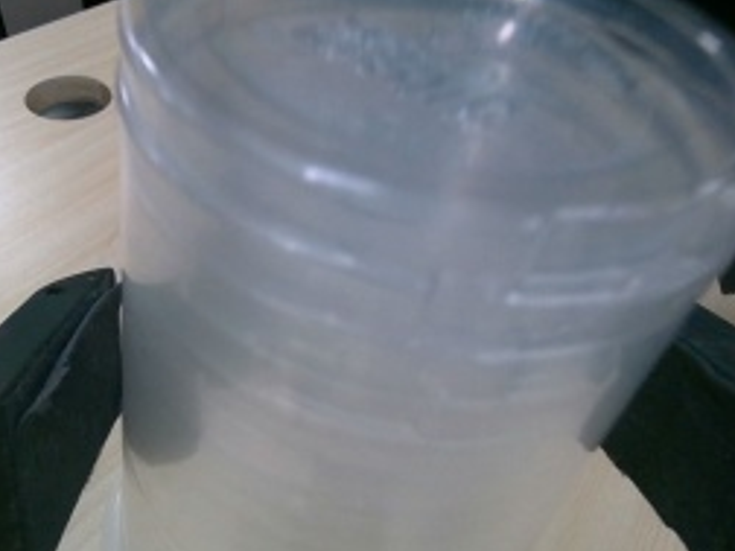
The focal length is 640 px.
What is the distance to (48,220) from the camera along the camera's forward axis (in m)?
0.281

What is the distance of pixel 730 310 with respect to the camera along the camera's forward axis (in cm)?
32.3

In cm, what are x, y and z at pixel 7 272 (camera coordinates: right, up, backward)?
(-15.6, 0.1, -25.6)

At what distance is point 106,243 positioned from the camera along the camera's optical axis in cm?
27.9

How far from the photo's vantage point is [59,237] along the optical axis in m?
0.275

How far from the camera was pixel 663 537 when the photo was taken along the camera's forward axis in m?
0.236

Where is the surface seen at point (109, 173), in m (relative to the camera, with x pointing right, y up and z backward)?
(-0.133, 0.053, -0.312)

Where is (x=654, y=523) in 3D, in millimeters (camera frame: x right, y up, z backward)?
(100, -87, -239)

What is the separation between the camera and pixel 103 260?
0.271 meters

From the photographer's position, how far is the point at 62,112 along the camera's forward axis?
34.2cm

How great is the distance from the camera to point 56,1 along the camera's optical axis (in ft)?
5.044

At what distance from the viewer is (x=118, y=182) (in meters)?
0.308
